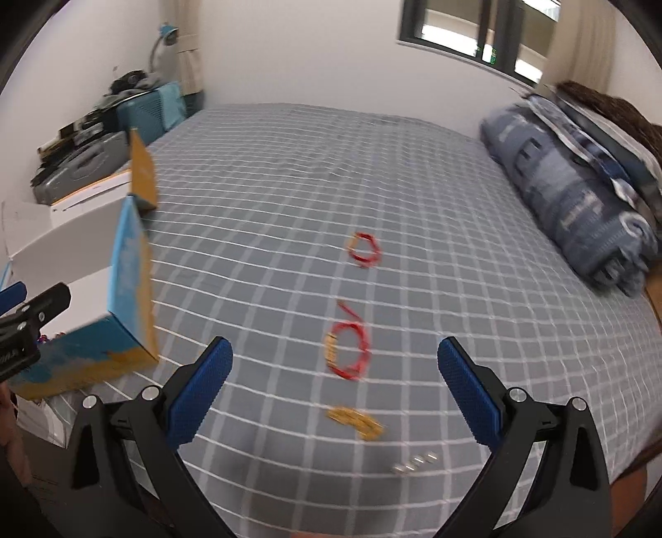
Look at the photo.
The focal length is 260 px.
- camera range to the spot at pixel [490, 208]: 62 centimeters.
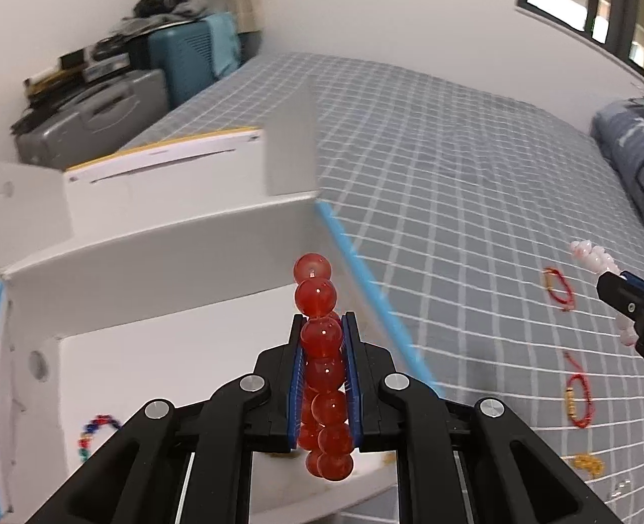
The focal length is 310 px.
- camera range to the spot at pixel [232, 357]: 29 centimeters.
